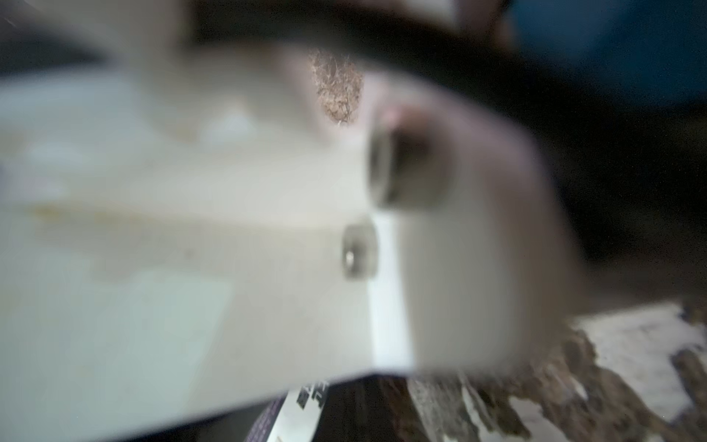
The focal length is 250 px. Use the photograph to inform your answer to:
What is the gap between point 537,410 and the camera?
8.3 centimetres

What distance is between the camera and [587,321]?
0.083 metres

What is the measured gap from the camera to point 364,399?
0.070 metres

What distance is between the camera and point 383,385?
0.297ft

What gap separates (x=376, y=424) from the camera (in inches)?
2.41

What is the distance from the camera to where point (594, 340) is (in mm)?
83

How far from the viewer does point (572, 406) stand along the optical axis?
8.0 centimetres

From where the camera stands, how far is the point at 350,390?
73 millimetres
